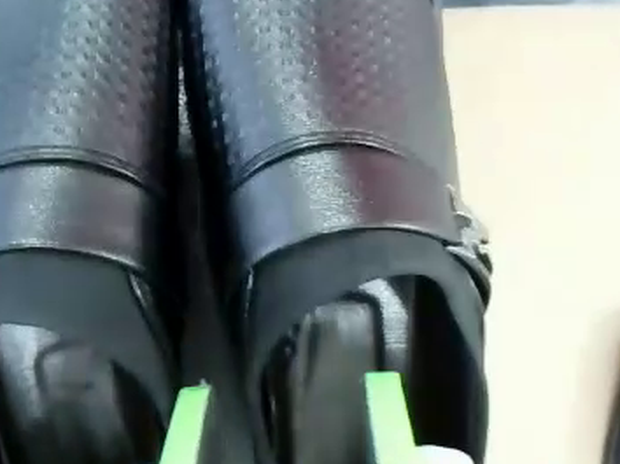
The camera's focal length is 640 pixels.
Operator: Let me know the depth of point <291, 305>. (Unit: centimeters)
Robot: 14 cm.
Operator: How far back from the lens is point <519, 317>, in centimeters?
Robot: 34 cm.
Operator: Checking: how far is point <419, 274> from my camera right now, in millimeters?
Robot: 143 mm.
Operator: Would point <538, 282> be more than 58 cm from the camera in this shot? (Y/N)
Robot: N.
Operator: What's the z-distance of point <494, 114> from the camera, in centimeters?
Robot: 35 cm.
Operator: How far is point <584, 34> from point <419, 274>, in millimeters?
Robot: 306 mm.
